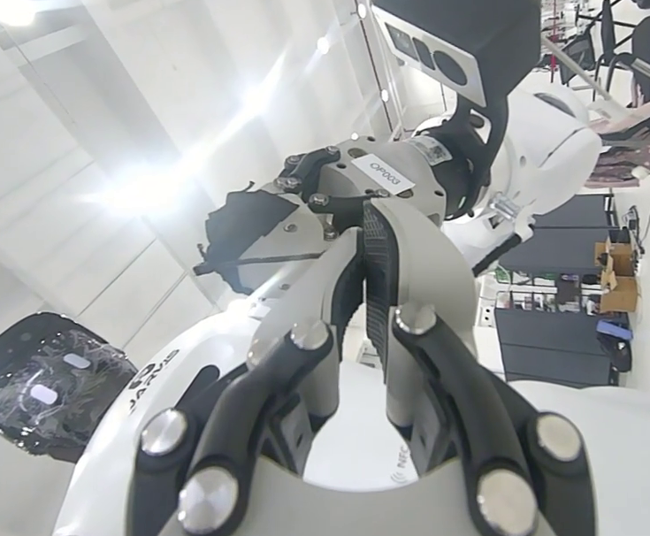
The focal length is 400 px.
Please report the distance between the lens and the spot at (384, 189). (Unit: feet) 0.7
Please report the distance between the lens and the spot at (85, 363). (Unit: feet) 2.0
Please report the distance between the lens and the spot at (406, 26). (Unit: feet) 0.5
